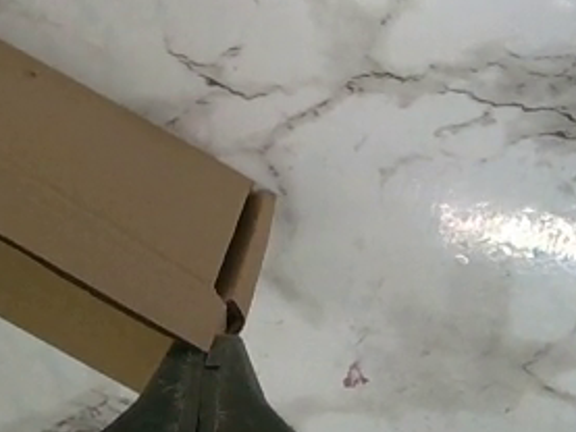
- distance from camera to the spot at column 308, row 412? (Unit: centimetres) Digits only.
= 25.3
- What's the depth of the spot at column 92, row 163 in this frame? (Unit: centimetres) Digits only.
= 17.4
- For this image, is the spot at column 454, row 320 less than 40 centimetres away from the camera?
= Yes.
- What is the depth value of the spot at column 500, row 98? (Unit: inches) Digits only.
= 8.7
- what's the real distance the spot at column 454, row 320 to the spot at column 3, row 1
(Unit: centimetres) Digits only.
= 15.6
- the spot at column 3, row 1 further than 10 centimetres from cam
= Yes.
